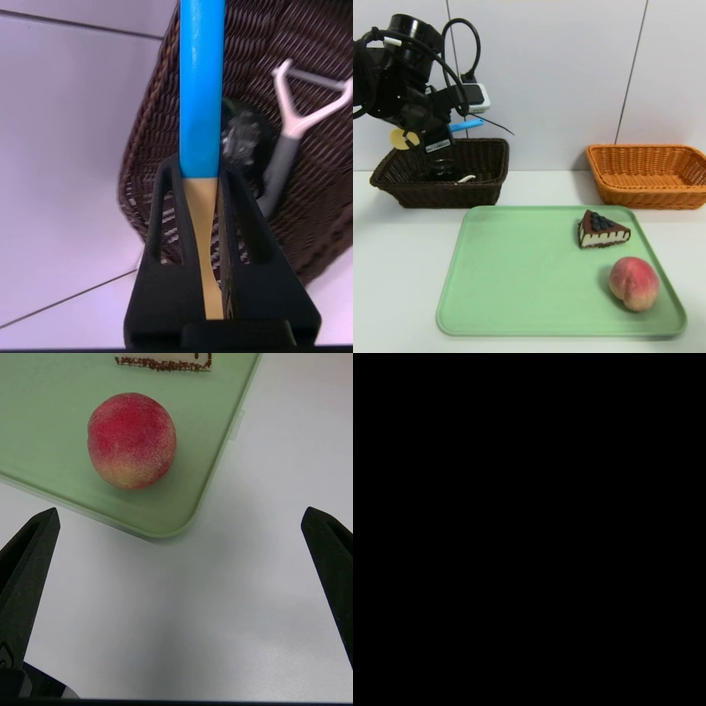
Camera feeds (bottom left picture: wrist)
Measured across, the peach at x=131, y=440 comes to 0.069 meters.
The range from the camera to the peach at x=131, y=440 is 0.228 meters.
